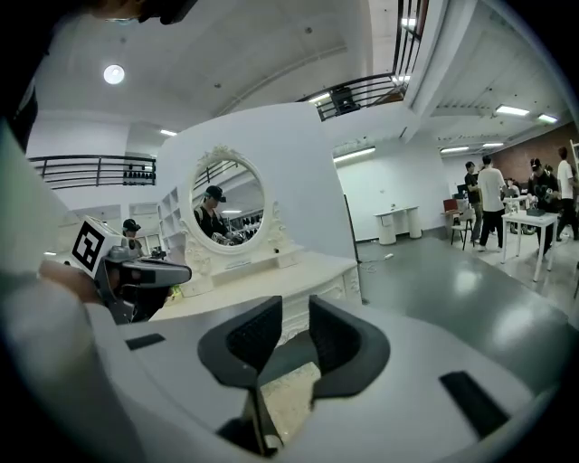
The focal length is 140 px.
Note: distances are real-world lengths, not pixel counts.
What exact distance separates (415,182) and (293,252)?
12.947 ft

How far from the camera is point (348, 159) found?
11.035ft

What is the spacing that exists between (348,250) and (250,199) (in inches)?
33.17

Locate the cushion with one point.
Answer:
[289, 398]

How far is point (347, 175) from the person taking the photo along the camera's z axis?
3.463 m

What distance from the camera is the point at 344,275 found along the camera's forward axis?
580 mm

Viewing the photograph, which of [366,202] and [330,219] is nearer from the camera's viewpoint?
[330,219]

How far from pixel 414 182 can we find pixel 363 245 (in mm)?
2187

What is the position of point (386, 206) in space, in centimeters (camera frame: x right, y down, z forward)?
(250.5, -62.4, 313.9)

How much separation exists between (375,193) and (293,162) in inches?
123.71

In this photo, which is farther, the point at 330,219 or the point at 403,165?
the point at 403,165

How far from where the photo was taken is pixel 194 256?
0.689 meters

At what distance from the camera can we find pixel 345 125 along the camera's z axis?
7.114 feet

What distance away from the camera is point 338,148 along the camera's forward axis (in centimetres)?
299.2

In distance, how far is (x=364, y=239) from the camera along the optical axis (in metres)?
3.539

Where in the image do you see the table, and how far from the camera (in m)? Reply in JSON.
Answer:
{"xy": [271, 280], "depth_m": 0.641}

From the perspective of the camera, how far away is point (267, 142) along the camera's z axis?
1094 mm

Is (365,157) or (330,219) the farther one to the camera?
(365,157)

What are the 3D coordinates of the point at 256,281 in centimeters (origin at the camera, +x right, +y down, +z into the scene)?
(-17.8, 26.4, 66.7)
